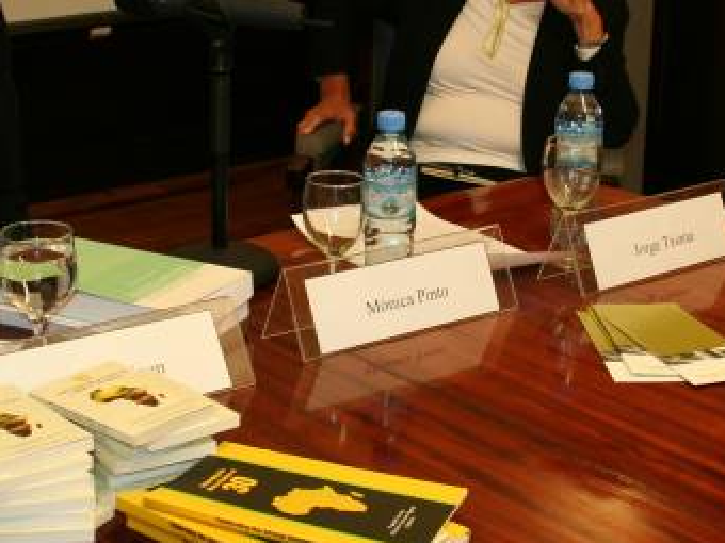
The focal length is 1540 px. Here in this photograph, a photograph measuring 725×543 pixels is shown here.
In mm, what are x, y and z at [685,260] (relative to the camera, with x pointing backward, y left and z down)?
(-2207, -461, -16)

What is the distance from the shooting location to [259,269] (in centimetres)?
211

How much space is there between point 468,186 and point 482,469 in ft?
5.06

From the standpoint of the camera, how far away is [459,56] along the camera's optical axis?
317 cm

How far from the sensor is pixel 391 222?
2095mm

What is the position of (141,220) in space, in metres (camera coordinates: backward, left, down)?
(-4.88, 0.69, -0.16)

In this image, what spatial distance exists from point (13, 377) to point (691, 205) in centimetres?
106

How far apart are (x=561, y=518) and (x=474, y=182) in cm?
162

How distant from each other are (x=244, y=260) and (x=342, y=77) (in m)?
1.11

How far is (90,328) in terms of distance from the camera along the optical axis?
66.7 inches

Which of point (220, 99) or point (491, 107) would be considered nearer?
point (220, 99)

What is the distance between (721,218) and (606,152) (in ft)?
2.59

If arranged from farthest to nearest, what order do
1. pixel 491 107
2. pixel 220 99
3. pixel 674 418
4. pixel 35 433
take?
pixel 491 107 → pixel 220 99 → pixel 674 418 → pixel 35 433

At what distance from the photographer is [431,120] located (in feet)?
10.3

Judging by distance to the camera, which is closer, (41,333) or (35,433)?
(35,433)

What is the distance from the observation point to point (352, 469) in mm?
1503

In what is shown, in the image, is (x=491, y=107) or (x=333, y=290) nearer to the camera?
(x=333, y=290)

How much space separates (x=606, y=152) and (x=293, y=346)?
4.32 feet

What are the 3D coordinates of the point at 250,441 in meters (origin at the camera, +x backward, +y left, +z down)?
(-1.61, 0.12, 0.17)

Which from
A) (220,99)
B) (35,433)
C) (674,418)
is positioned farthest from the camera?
(220,99)

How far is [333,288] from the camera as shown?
1843 mm

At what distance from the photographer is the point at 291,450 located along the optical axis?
1596 millimetres

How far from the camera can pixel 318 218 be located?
6.80ft
